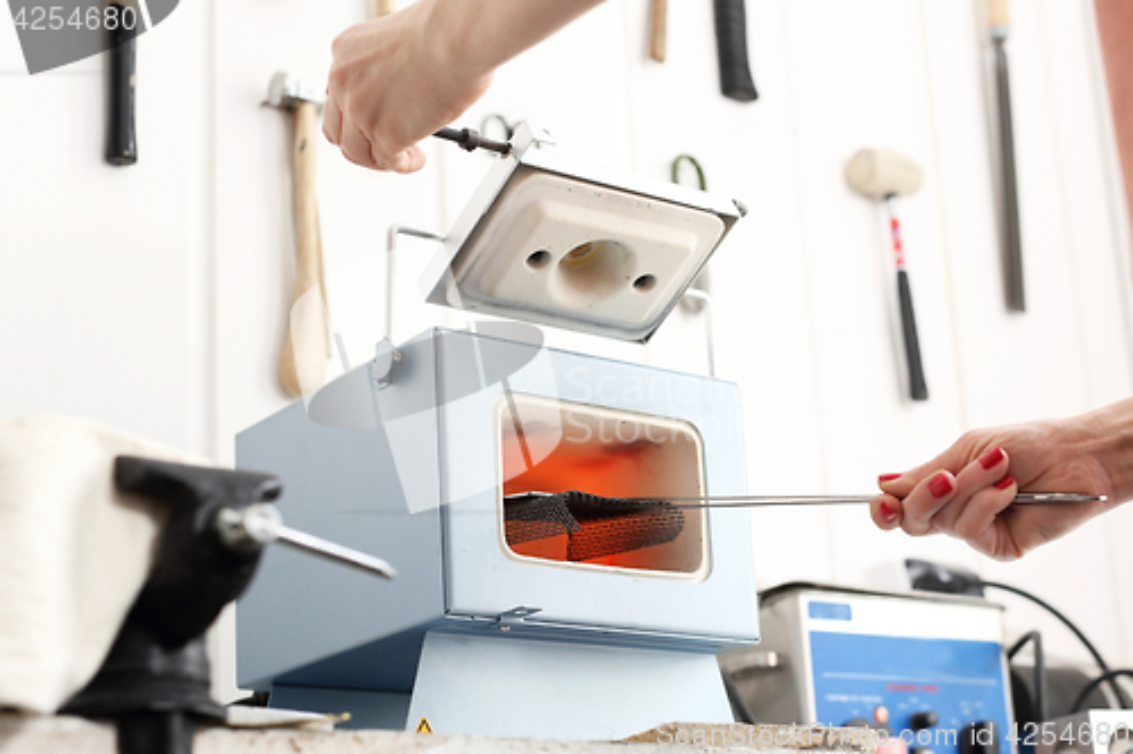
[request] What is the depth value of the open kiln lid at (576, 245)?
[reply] around 1.22 m
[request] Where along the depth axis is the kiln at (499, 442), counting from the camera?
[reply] around 1.21 m
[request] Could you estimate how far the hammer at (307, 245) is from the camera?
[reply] around 1.53 m
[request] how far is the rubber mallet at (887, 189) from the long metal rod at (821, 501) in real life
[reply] around 0.84 m
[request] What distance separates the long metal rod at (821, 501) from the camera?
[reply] around 1.20 m
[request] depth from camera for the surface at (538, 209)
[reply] around 1.19 m
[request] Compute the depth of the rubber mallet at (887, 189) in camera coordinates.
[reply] around 1.97 m
